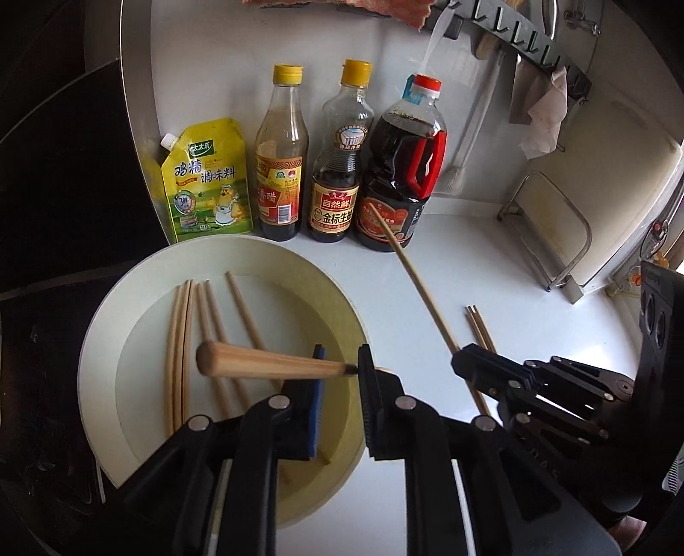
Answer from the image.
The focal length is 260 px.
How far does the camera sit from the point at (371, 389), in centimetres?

8.7 centimetres.

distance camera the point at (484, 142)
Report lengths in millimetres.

375 millimetres.

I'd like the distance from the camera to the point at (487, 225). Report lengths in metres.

0.510 metres.

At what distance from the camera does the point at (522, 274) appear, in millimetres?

434 millimetres.

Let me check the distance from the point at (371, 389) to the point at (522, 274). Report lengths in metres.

0.497 metres.

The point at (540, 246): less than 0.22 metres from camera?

No.

